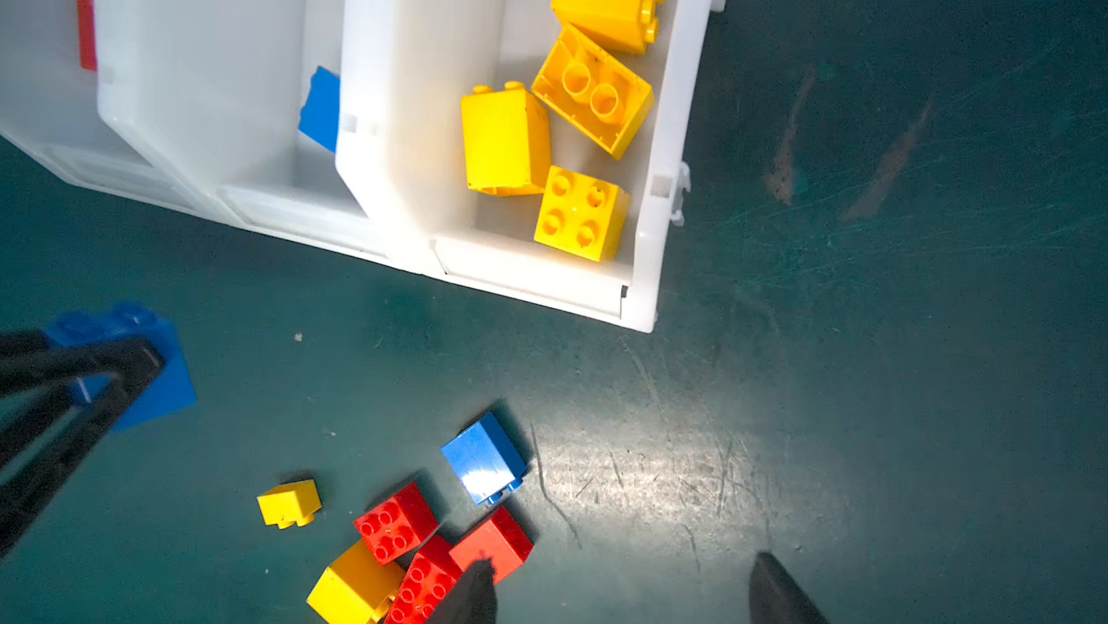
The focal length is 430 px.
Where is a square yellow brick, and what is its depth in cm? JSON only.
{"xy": [359, 585], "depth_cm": 26.6}
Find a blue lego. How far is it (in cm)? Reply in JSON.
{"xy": [487, 464], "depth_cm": 24.9}
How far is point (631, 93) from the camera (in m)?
0.198
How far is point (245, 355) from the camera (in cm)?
29.1
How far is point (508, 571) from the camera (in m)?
0.257
